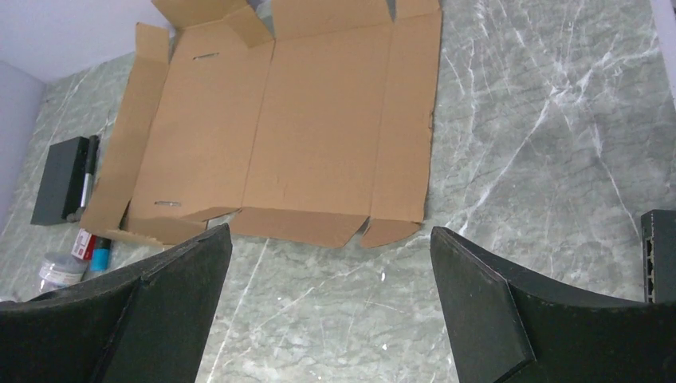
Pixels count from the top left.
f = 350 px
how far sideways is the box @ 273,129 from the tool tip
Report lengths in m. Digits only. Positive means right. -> -0.092
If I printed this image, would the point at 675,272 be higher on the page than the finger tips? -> no
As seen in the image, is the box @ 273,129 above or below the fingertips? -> above
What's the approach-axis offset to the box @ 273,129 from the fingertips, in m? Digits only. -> 0.287
